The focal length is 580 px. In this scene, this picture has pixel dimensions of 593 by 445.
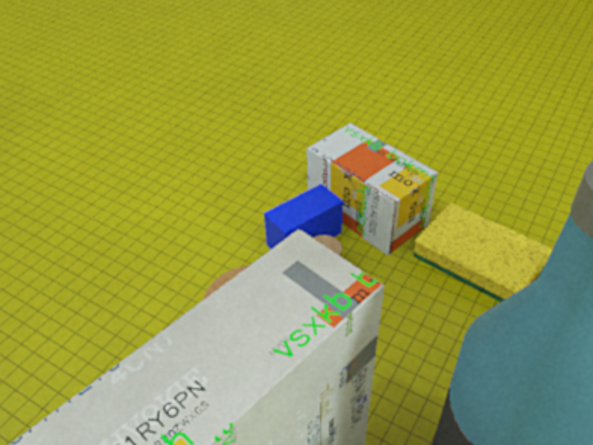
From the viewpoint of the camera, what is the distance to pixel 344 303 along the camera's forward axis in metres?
0.282

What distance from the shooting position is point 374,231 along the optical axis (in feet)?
1.904

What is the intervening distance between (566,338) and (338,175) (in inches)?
14.31

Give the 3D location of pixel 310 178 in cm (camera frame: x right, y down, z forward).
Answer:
(1.5, -4.7, 62.3)

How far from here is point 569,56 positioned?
86.2cm

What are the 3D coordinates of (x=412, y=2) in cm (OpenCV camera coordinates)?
(20.2, -38.2, 101.0)

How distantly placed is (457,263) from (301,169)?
226 millimetres

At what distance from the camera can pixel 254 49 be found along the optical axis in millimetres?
901

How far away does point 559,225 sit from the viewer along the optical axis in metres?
0.609

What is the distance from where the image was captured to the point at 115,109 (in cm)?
78.8

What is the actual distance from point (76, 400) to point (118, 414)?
0.020m

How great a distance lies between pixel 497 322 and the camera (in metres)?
0.266

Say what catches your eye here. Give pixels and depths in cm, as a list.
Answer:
- sponge [480, 252]: 55.1 cm
- block [305, 214]: 56.5 cm
- box [373, 186]: 55.2 cm
- bottle [551, 359]: 24.0 cm

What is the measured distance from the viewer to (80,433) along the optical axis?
23.8 centimetres
